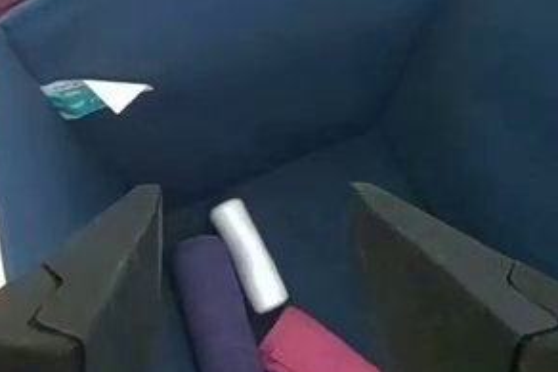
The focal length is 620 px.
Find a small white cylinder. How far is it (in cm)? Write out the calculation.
Location: (245, 254)
Opposite edges: (225, 203), (274, 309)
Span in the image = √((274 − 225)² + (309 − 203)²) = 117 px
Actual span ≈ 7.8 cm
Depth = focal length × actual span ÷ span in the image = 620 × 7.8 ÷ 117 = 41.3 cm
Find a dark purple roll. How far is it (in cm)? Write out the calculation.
Location: (213, 315)
Opposite edges: (187, 329), (247, 310)
Span in the image = √((247 − 187)² + (329 − 310)²) = 63 px
Actual span ≈ 4.1 cm
Depth = focal length × actual span ÷ span in the image = 620 × 4.1 ÷ 63 = 40.3 cm
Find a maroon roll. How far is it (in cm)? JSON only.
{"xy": [329, 369], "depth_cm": 39.2}
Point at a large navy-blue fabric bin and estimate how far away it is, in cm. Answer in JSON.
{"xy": [480, 2], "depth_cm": 33.1}
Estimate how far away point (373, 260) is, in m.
0.091
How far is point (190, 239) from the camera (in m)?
0.429
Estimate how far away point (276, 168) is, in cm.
46.9
